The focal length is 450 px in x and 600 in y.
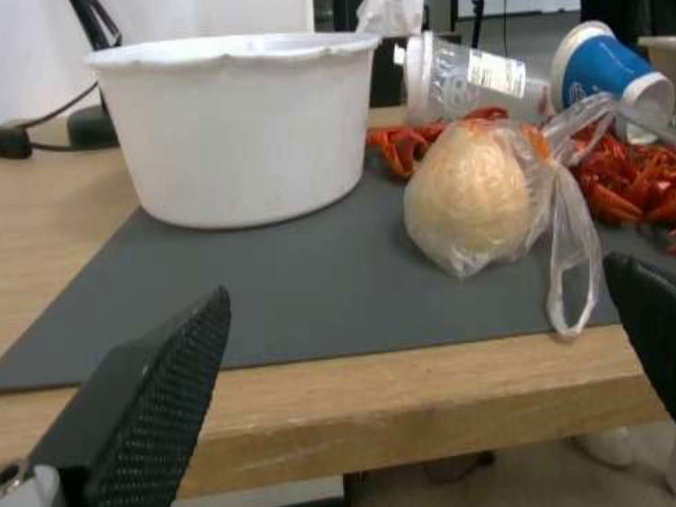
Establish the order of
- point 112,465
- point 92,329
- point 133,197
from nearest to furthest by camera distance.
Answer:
point 112,465 < point 92,329 < point 133,197

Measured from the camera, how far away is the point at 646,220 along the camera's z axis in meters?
0.275

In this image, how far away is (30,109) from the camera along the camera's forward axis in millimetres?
766

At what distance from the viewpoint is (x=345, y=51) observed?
30.3cm

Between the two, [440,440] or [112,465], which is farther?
[440,440]

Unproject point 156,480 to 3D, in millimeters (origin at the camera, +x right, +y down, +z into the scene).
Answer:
(-33, 31, 85)

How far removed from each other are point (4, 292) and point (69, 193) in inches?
6.59

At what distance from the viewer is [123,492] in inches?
2.99

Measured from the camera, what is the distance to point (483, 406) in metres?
0.177

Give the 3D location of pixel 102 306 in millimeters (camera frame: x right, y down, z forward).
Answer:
(-127, 22, 256)

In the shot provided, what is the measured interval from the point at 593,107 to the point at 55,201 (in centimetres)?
44.4

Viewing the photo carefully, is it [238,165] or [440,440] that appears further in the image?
[238,165]

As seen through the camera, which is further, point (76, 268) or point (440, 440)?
point (76, 268)

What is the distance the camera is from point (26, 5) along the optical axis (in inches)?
28.45

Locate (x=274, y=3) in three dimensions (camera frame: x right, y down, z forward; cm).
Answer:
(-9.6, -28.4, 69.3)

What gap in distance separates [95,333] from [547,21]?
2.798 metres

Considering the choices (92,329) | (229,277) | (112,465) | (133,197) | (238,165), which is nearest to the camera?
(112,465)

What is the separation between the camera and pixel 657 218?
10.50 inches

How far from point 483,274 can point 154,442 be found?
0.668 feet

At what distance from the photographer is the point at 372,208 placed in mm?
343

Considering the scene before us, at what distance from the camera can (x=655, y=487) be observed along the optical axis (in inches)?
41.52

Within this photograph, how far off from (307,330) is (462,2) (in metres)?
2.483

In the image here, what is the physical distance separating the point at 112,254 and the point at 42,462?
263mm
